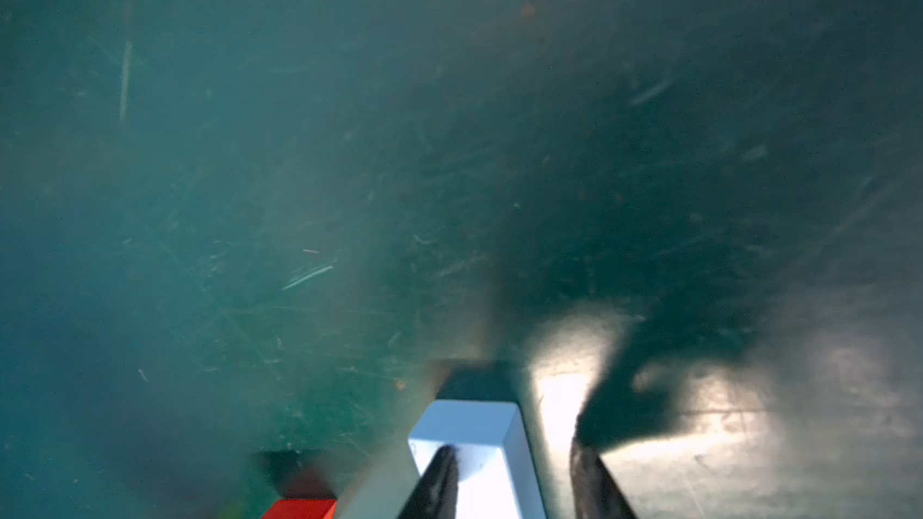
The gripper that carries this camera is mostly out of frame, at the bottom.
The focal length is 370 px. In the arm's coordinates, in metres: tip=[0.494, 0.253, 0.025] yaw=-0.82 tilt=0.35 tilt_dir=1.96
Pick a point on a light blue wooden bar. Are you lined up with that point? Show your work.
Light blue wooden bar: pixel (496, 515)
Spot straight below the gripper: (526, 483)
Offset right in the image ≈ -0.007 m
Offset up in the image ≈ -0.009 m
Image right, in the arm's axes = (cos(yaw), sin(yaw)) = (cos(-0.82), sin(-0.82)) = (0.682, -0.731)
Image up, in the arm's axes = (-sin(yaw), cos(yaw)) = (0.731, 0.682)
Move = offset right · image right + offset up · image up = -0.007 · (0.682, -0.731) + (-0.009) · (0.731, 0.682) = (-0.011, -0.001) m
Target = tip + move = (0.494, 0.253) + (-0.011, -0.001) = (0.483, 0.252) m
Distance to move = √((-0.011)² + (-0.001)²) = 0.011 m
Lined up (within 0.02 m)? 0.011 < 0.02, so yes
